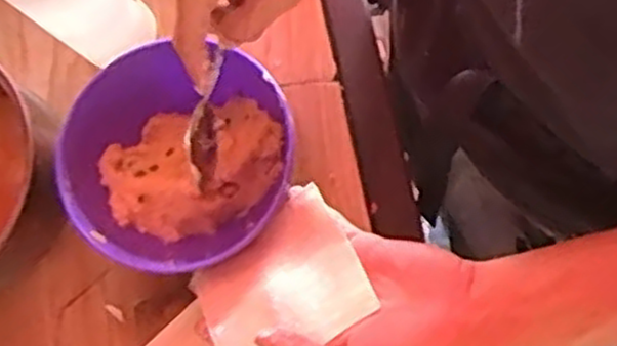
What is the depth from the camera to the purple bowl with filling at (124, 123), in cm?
54.7
